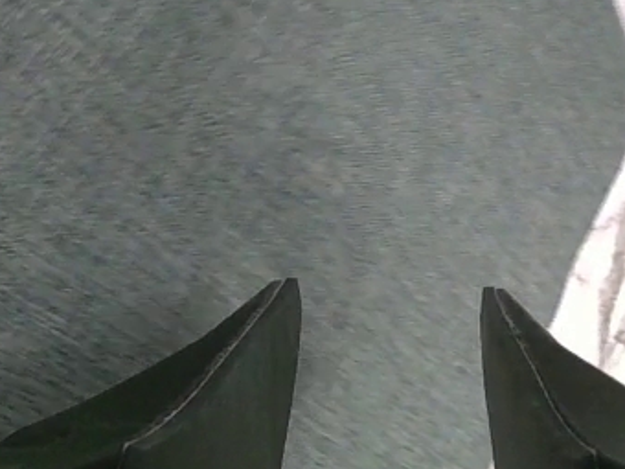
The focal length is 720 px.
1. how far away is the point at [397, 210] from the camera in this shot
A. 130mm B. 211mm
B
2. If you measured from the camera, would the point at [543, 262] or the point at [204, 81] be closer?
A. the point at [543, 262] B. the point at [204, 81]
B
3. If you stretched a string from the point at [600, 374] straight to the point at [92, 85], how long would it be?
A. 58mm B. 30mm C. 112mm
C
4. The point at [567, 15] and the point at [76, 308]: which of them is farther from the lens?
A. the point at [76, 308] B. the point at [567, 15]
B
5. What's the z-distance of the point at [92, 85] from the camera?
A. 323mm B. 689mm C. 152mm
C
6. What's the range from the camera to the point at [600, 374]?
A. 93mm B. 44mm
A
7. Between the point at [397, 210] and the point at [567, 15], how far is it?
A. 351mm B. 196mm C. 109mm D. 628mm
C
8. Can you measure the point at [76, 308] to the point at [543, 262]?
A. 41mm B. 84mm C. 20mm D. 172mm
D
